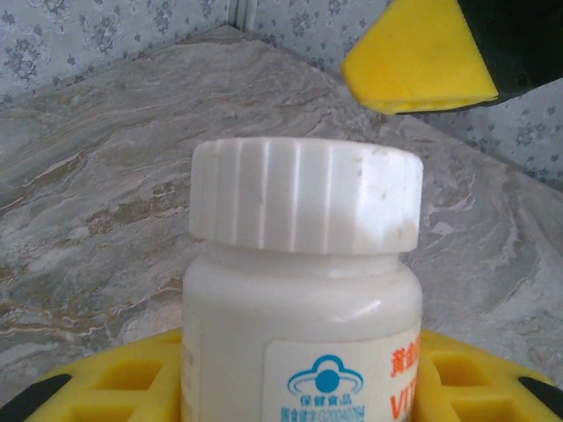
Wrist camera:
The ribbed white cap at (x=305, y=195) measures 1.5 cm across.
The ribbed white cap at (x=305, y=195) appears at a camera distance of 4.5 cm.
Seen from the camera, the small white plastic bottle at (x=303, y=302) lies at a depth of 4.7 cm.
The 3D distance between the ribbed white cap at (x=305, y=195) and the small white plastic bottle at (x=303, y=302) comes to 1.4 cm.
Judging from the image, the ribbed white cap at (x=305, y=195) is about 3.7 cm long.
